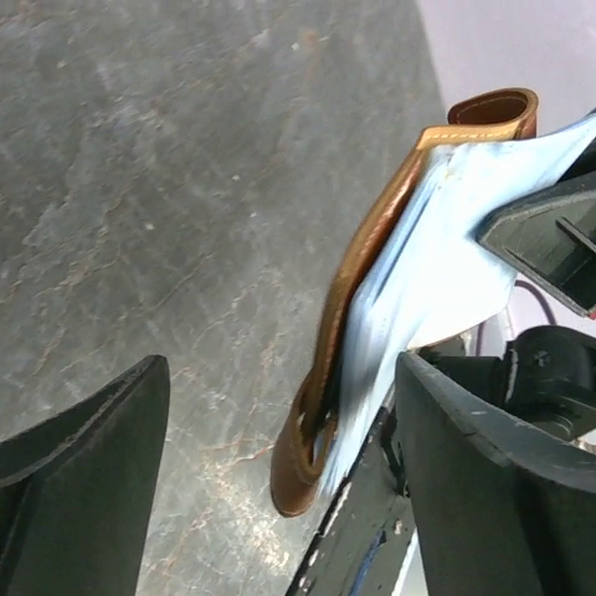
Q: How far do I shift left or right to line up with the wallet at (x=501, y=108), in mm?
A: 69 millimeters to the right.
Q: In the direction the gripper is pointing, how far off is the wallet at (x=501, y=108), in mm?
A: 72 millimeters.
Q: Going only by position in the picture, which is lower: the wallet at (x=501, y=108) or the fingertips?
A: The fingertips.
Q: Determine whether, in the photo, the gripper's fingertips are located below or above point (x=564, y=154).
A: Below.
